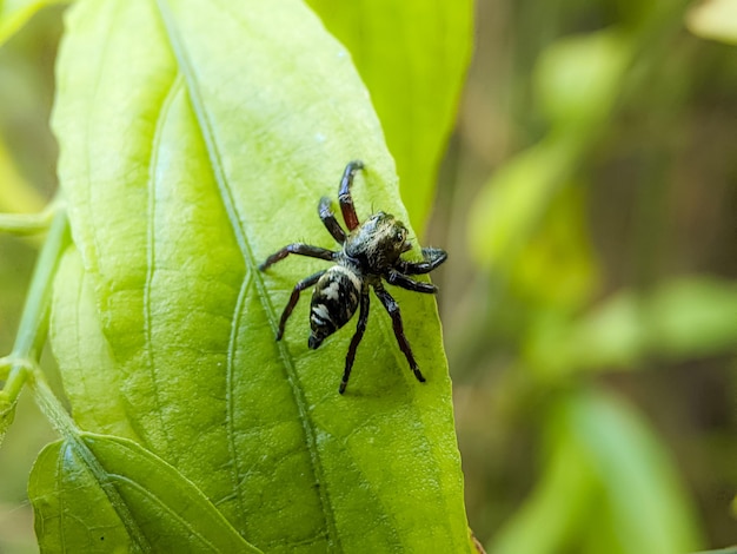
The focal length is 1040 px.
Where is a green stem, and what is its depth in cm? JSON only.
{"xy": [52, 407], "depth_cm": 6.1}
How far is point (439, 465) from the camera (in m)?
0.060
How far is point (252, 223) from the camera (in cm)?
6.6
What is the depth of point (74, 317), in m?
0.065
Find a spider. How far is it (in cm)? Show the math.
Pixel: (358, 274)
Endpoints: (342, 391), (363, 165)
Apparent span = sqrt((363 - 342)^2 + (391 - 165)^2) = 227 px
Actual span: about 1.9 cm
Distance = focal length * actual span / apparent span = 1040 * 1.9 / 227 = 8.7 cm
